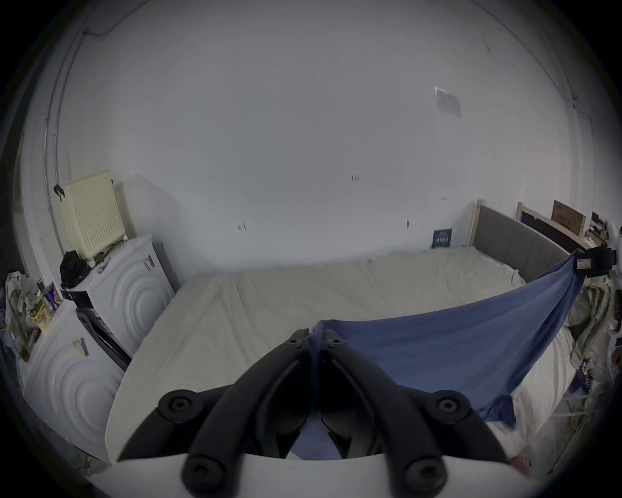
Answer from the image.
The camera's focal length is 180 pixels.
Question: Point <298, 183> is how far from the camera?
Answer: 900 millimetres

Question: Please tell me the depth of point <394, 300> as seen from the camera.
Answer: 710 millimetres

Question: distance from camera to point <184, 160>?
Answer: 786 millimetres

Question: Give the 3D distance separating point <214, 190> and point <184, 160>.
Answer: 260 millimetres

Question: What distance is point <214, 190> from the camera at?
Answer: 881 millimetres

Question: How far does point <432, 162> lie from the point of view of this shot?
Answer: 859 millimetres

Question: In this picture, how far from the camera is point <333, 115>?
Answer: 749 millimetres

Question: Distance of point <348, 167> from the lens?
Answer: 873 millimetres

